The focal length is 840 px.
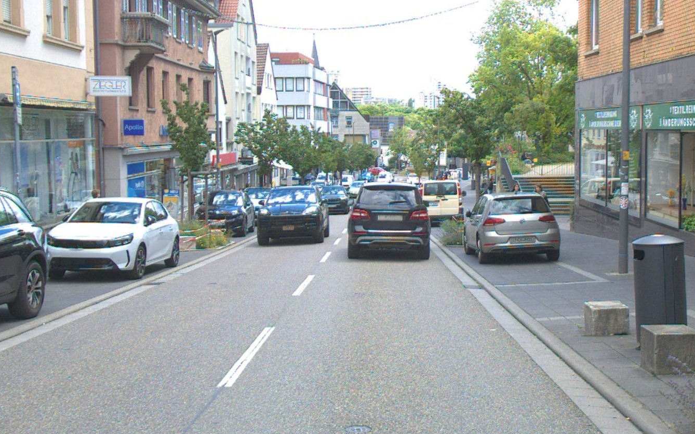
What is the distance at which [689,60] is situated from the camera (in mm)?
17110

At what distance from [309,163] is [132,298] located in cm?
4614

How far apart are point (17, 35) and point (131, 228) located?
321 inches

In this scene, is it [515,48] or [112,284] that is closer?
[112,284]

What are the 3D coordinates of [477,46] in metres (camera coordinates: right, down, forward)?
(11.48, -14.29, 73.02)

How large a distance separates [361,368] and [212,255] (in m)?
15.7

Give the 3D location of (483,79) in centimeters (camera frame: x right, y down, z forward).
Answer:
(1097, -1057, 6674)

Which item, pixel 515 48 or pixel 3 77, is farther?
pixel 515 48

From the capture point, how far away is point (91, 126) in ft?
89.8

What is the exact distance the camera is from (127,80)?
3077cm

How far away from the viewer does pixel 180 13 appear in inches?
1541

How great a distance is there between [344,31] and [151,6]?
10277 millimetres

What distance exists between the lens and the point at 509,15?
6917 cm

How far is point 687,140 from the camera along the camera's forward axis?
19.9 m

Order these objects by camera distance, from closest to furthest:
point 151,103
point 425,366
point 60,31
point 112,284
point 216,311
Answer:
point 425,366, point 216,311, point 112,284, point 60,31, point 151,103

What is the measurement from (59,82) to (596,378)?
818 inches

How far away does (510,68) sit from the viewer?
214 feet

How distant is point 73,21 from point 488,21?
50.7 m

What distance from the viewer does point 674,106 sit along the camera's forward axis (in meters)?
17.8

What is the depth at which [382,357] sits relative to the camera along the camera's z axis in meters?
8.00

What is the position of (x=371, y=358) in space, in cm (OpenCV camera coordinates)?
(23, 129, 803)

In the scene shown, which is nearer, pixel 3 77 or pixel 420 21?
pixel 3 77

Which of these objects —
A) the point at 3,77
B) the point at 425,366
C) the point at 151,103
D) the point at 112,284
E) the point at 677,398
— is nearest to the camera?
the point at 677,398
